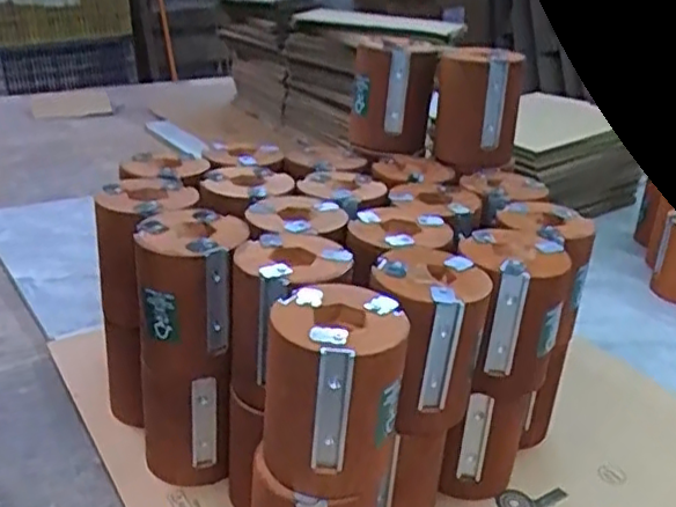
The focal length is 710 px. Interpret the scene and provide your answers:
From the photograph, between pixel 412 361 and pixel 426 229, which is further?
pixel 426 229

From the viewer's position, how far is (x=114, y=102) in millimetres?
2036

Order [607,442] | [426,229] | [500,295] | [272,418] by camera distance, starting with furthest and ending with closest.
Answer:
[607,442]
[426,229]
[500,295]
[272,418]

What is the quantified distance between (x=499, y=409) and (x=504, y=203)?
18.9 cm

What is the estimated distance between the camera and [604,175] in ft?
3.667

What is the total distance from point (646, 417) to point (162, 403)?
438mm

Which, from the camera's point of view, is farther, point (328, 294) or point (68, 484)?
point (68, 484)

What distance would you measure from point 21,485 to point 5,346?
0.229 meters

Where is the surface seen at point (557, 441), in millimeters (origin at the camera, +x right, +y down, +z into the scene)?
(196, 168, 635)

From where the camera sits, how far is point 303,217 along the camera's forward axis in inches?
22.10

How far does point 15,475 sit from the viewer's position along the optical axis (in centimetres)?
58.4

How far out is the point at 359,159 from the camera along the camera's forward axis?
73.5 centimetres

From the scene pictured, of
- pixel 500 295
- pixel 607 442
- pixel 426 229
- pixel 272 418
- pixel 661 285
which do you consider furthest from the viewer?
pixel 661 285

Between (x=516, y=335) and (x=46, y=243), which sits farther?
(x=46, y=243)

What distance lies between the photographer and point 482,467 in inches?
21.87

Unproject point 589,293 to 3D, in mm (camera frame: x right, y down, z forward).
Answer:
(326, 52, 920)

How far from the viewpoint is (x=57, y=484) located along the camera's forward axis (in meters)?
0.578

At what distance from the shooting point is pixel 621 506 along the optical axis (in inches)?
22.67

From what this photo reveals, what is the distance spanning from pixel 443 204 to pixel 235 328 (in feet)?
0.710

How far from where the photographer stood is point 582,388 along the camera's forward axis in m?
0.681

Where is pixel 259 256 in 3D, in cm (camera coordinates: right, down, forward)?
(-5.4, 0.2, 48.7)

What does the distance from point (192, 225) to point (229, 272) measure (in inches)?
2.43

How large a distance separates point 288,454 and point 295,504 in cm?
3.1
